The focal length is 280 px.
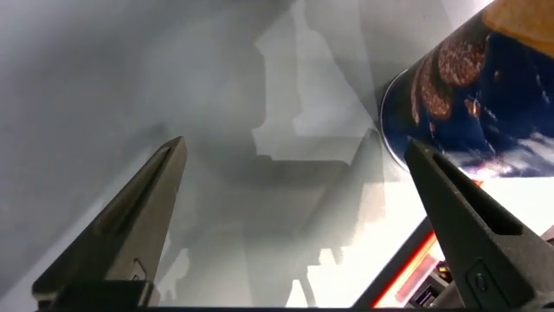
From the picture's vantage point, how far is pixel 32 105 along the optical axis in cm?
16.1

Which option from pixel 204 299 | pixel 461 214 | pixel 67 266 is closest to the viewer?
pixel 67 266

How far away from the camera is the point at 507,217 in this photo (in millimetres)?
84

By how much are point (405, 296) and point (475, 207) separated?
0.084m

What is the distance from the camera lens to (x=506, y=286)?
72 millimetres

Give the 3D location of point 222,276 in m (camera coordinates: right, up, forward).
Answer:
(-0.029, -0.062, 0.152)

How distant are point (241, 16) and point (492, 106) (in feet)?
0.450

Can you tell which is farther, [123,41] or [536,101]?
[123,41]

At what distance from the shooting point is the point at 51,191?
156mm

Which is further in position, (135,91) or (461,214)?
(135,91)

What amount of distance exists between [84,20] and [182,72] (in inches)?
2.63

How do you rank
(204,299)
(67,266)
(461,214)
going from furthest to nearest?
1. (204,299)
2. (461,214)
3. (67,266)

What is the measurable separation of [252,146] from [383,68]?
0.089 metres

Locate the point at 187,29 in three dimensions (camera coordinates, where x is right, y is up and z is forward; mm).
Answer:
(-52, 78, 167)

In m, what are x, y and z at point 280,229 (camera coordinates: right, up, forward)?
(0.002, -0.037, 0.155)

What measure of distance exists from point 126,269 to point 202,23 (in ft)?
0.471

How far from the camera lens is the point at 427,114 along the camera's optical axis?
118mm

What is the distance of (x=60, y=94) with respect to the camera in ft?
0.532

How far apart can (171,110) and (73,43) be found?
0.235 ft

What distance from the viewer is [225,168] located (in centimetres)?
15.9

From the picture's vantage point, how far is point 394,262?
0.154 meters

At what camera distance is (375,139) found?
0.525ft

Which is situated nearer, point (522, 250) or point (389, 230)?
point (522, 250)
